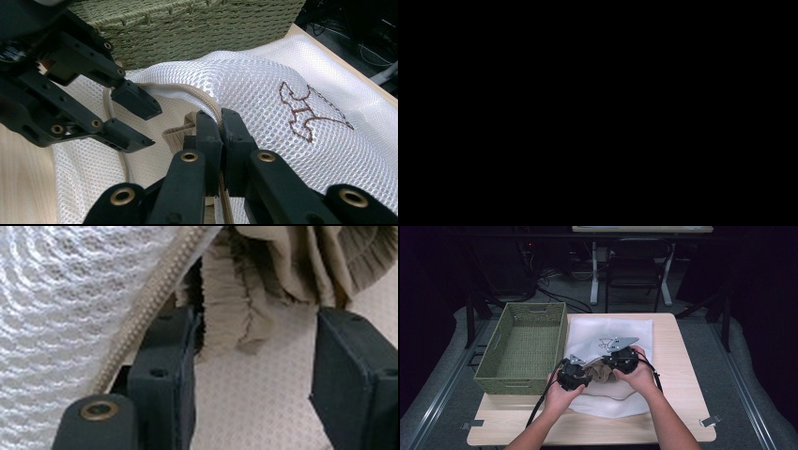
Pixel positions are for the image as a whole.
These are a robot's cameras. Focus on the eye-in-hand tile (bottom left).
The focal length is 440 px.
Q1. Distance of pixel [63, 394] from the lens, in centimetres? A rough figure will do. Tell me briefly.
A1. Pixel [63, 394] sits 10 centimetres from the camera.

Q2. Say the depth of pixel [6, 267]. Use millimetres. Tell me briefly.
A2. The depth of pixel [6, 267] is 102 millimetres.

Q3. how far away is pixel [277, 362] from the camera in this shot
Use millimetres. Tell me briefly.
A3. The range from the camera to pixel [277, 362] is 190 millimetres.

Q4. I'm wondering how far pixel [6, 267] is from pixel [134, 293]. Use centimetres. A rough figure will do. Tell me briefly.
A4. Pixel [6, 267] lies at a distance from pixel [134, 293] of about 3 centimetres.

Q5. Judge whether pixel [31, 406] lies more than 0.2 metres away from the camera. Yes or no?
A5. No.

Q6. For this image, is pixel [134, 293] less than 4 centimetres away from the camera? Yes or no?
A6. No.

